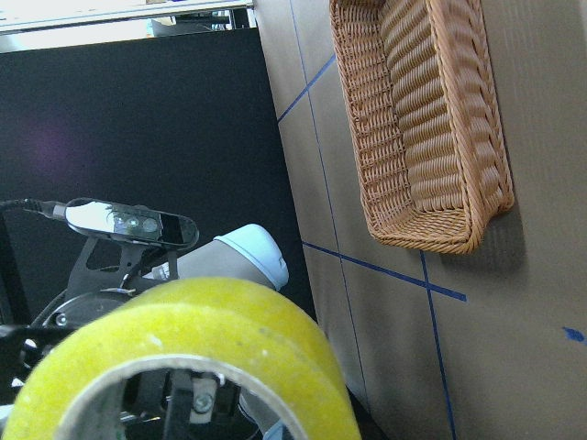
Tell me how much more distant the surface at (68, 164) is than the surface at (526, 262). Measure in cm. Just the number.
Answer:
87.3
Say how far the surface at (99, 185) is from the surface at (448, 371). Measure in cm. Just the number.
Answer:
112.2
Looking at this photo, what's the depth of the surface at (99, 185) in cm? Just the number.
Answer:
130.4
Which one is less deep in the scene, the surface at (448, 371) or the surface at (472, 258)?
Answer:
surface at (472, 258)
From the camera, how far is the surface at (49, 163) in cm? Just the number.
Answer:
127.2
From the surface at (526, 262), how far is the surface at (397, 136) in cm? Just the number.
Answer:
24.2
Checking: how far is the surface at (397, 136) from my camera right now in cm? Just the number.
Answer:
57.6
